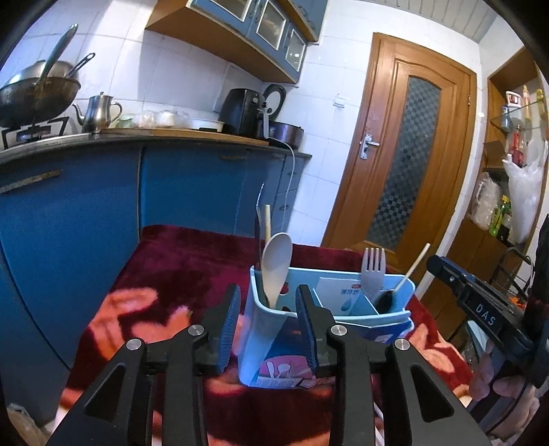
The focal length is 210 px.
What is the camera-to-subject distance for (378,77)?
39.98 inches

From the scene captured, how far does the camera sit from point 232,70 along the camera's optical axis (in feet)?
3.475

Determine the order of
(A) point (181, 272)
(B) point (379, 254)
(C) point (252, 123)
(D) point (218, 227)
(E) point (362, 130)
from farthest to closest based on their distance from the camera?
(E) point (362, 130)
(C) point (252, 123)
(D) point (218, 227)
(A) point (181, 272)
(B) point (379, 254)

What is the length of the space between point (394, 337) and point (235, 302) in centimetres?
15.3

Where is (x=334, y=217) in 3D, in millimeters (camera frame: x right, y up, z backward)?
(466, 127, -1481)

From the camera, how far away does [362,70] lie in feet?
3.474

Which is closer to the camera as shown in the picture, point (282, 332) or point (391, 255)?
point (282, 332)

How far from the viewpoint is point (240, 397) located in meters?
0.161

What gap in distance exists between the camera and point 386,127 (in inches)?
44.29

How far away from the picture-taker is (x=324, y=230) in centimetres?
156.7

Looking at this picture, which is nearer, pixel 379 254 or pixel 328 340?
pixel 328 340

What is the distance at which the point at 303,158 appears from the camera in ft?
4.600

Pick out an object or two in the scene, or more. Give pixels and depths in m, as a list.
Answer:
- red patterned cloth (178, 274): 0.307 m
- light blue utensil caddy (264, 346): 0.147 m
- fork (372, 274): 0.200 m
- black spoon (384, 300): 0.218 m
- pale spoon (276, 266): 0.173 m

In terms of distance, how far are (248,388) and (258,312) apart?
0.360 ft

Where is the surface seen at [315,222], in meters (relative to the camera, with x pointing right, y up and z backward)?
(0.346, 0.091, -1.581)

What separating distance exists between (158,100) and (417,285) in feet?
6.743

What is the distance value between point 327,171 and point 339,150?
0.588 feet

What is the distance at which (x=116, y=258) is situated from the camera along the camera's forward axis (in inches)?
17.19
